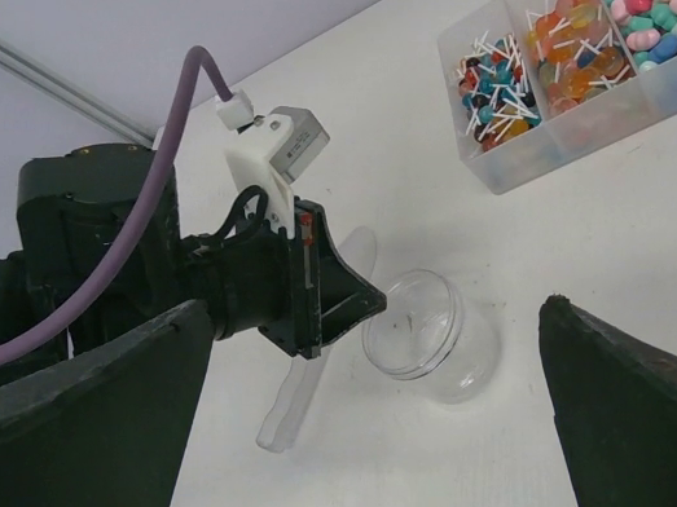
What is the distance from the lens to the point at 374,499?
442 mm

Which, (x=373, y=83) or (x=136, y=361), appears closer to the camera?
(x=136, y=361)

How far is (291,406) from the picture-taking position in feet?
1.772

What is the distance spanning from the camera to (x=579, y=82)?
0.431 m

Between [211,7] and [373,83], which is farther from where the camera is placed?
[211,7]

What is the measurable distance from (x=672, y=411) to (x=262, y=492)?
50.2 cm

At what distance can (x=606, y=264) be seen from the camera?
39.0cm

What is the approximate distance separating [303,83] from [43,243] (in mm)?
576

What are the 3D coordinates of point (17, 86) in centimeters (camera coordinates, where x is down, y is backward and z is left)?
(-27.5, -94.3, 52.4)

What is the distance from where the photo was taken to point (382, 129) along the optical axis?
62.4 cm

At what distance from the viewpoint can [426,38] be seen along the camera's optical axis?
64.0cm

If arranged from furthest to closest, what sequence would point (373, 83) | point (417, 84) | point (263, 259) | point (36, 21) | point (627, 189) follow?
point (36, 21) > point (373, 83) > point (417, 84) > point (627, 189) > point (263, 259)

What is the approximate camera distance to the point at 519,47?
47.4cm

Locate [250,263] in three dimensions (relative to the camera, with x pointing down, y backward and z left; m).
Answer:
(0.006, -0.337, 0.051)

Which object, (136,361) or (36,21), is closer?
(136,361)

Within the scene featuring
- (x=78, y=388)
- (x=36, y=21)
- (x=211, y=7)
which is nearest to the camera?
(x=78, y=388)

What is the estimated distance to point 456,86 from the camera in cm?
50.7

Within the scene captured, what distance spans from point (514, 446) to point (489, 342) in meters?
0.080

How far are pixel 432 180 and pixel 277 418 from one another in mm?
271

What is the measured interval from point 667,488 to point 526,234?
384mm

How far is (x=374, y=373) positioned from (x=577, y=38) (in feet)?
1.096

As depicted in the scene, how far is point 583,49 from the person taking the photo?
44.1 cm

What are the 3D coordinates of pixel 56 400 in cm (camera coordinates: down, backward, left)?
(2.1, -8.5, 4.1)
